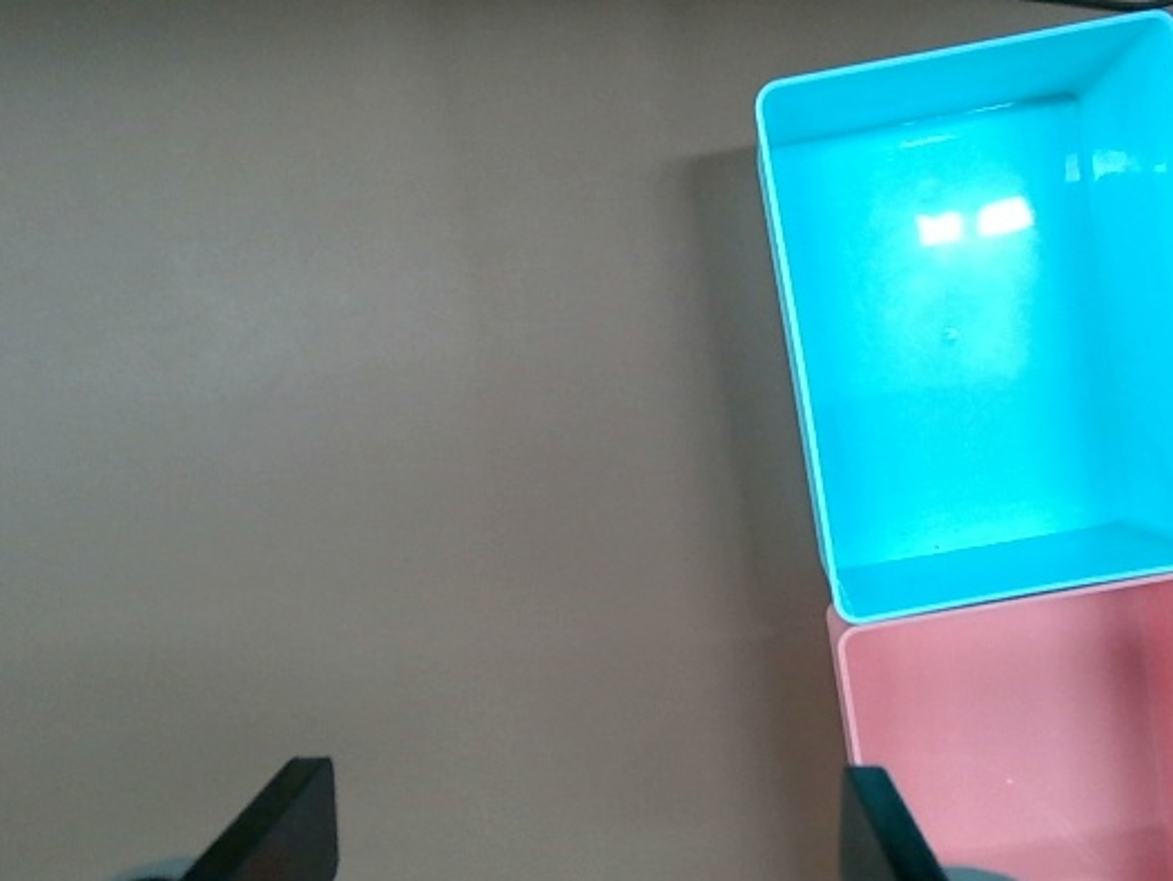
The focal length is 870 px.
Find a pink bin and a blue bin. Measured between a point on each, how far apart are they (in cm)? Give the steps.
Pink bin: at (1064, 739), depth ≈ 62.0 cm
Blue bin: at (986, 215), depth ≈ 59.4 cm
Gap in the image plane ≈ 37.7 cm
Depth gap = 62.0 − 59.4 = 2.6 cm
Straight-line distance = √(gap in the image plane² + depth gap²) = √(37.7² + 2.6²) = 37.8 cm
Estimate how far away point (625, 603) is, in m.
0.621
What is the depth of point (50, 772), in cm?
64.2
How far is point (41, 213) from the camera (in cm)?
60.9
